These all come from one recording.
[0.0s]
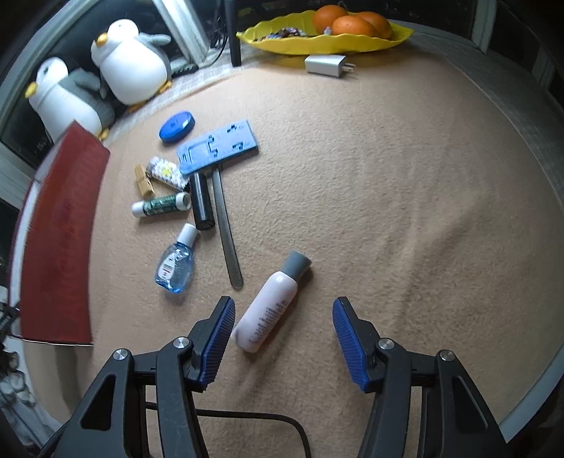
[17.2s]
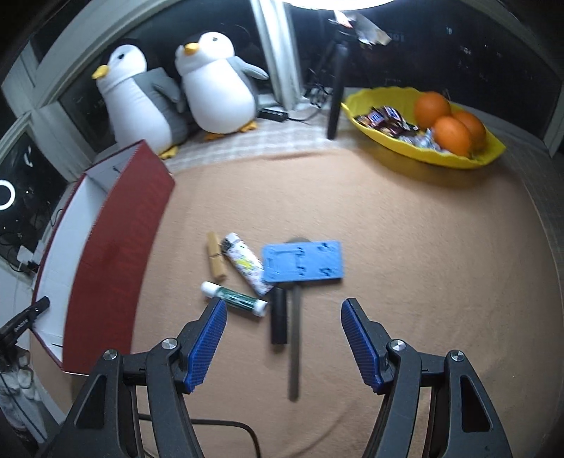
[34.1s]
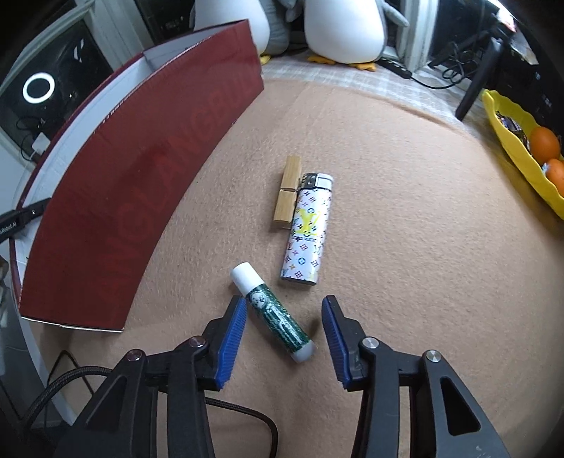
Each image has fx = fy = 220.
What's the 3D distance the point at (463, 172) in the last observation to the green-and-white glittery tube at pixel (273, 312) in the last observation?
8.7 in
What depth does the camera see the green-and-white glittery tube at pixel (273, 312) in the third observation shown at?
4.7 in
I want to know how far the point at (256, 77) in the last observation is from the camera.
7.7 in
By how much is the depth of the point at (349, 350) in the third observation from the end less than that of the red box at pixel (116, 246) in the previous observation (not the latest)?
4.7 in
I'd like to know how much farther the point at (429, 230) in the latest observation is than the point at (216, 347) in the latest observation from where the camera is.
2.5 in
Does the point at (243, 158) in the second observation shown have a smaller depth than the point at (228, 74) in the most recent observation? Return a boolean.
false
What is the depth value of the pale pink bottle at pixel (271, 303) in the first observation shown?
5.1 in
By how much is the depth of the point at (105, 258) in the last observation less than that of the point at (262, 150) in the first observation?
3.1 in
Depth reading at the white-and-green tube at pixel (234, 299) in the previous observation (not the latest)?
7.9 in
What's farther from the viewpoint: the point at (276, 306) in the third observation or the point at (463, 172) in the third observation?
the point at (463, 172) in the third observation
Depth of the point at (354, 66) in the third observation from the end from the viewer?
8.6 in
